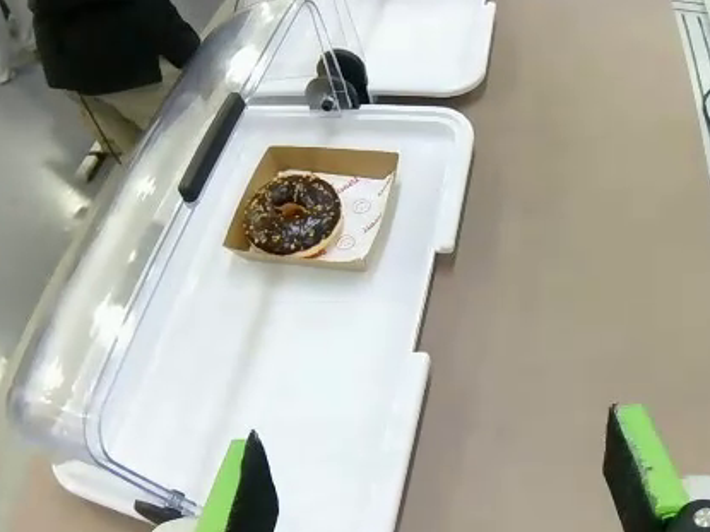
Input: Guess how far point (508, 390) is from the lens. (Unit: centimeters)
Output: That's 47.8 centimeters.
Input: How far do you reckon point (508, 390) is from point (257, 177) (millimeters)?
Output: Close to 341 millimeters.
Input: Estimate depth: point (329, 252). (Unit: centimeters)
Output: About 57.6 centimeters from the camera.
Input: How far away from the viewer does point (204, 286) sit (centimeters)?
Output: 57.2 centimeters or so.
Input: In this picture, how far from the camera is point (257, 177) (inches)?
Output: Close to 25.4 inches.
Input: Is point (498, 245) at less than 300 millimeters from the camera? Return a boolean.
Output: false
